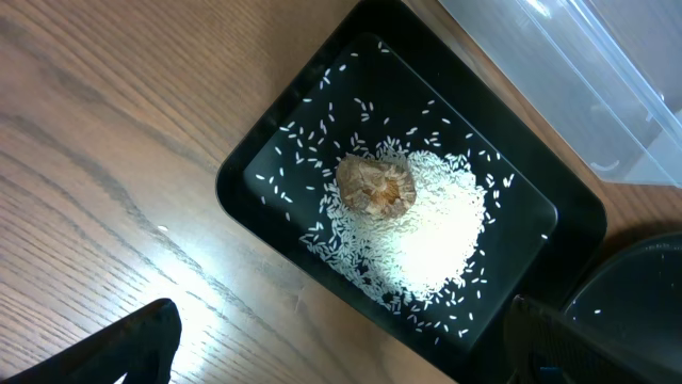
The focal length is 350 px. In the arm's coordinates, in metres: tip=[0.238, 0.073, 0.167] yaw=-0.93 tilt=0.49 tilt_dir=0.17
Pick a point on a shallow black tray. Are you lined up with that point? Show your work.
Shallow black tray: at (550, 206)
Spot straight below the gripper: (287, 231)
Error right in the picture ≈ 0.240 m
Error up in the picture ≈ 0.017 m
Picture right, in the arm's axes = (cos(yaw), sin(yaw)) = (cos(-0.93), sin(-0.93)) = (0.598, -0.802)
Picture up, in the arm's axes = (-sin(yaw), cos(yaw)) = (0.802, 0.598)
Move = error right * picture right + error up * picture up = 0.240 * (0.598, -0.802) + 0.017 * (0.802, 0.598) = (0.157, -0.182) m
New position = tip + move = (0.238, 0.073) + (0.157, -0.182) = (0.395, -0.109) m
Length of the move = sqrt(0.157^2 + (-0.182)^2) = 0.240 m
Lined up (within 0.02 m)? 0.240 >= 0.02, so no
